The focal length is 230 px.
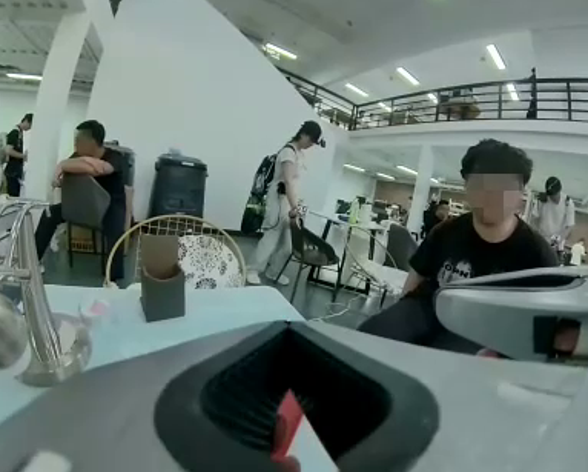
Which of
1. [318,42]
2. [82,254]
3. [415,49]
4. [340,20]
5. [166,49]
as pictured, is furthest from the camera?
[318,42]

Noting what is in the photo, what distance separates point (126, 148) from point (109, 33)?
165.9cm

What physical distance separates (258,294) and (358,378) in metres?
0.573

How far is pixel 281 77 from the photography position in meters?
3.121

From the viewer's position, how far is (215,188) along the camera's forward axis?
3084 millimetres

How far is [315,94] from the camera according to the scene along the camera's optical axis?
4.908 m

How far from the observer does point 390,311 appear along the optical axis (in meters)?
0.888

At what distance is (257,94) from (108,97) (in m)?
2.043

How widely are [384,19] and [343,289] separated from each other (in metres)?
5.873

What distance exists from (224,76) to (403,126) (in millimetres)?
3630

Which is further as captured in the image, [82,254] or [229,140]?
[229,140]

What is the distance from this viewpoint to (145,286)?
0.399 meters

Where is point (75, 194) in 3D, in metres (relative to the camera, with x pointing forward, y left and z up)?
(1.224, 1.513, 0.244)

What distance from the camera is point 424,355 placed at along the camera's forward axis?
0.232 ft

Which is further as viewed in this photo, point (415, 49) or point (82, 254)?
point (415, 49)

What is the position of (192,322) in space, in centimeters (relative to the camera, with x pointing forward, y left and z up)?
(44.7, 20.6, -18.1)

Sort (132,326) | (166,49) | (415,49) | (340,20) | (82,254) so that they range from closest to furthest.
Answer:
(132,326) → (82,254) → (166,49) → (415,49) → (340,20)

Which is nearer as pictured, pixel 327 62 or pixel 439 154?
pixel 439 154

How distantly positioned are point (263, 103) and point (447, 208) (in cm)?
320.1

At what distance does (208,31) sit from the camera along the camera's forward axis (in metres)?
2.367

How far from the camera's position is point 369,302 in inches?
86.88

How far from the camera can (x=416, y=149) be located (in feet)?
14.608

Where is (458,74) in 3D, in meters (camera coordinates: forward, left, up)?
(4.000, -3.917, 3.640)
